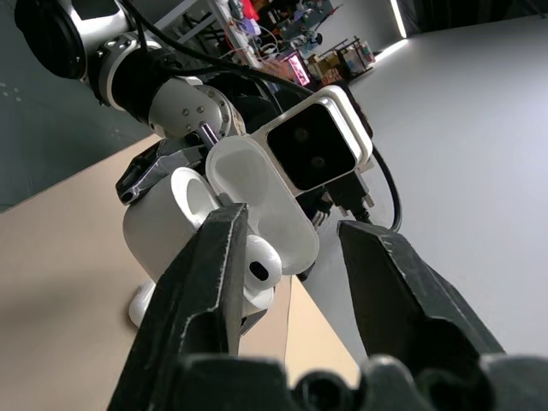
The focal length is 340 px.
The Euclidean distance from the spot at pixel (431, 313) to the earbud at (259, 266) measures 7 cm.
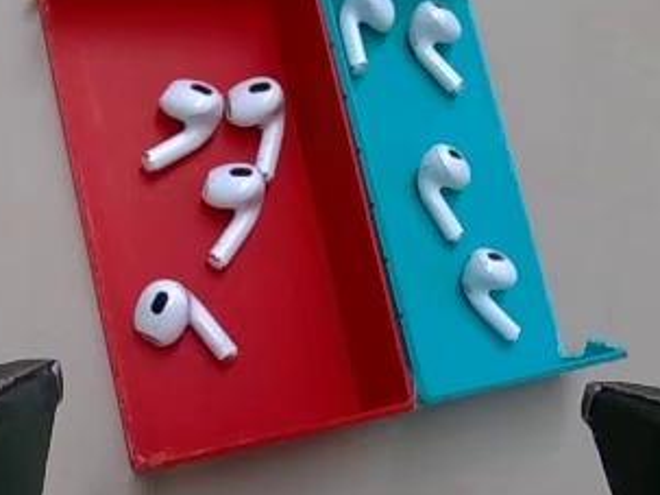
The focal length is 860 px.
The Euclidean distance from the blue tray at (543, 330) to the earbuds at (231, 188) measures 11 cm.
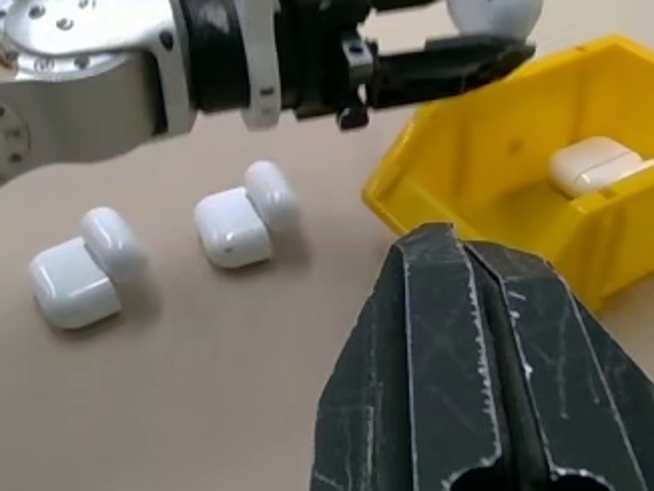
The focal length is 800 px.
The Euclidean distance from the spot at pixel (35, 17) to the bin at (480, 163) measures 22 cm.
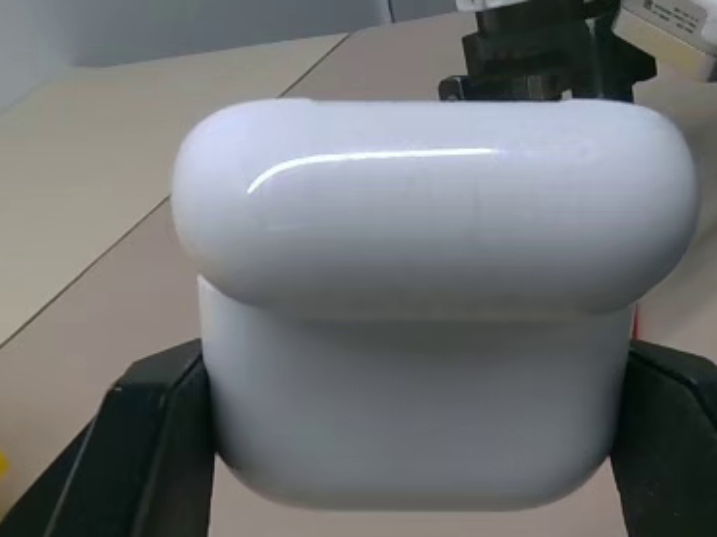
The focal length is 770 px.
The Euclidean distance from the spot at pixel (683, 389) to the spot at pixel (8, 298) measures 43 cm.
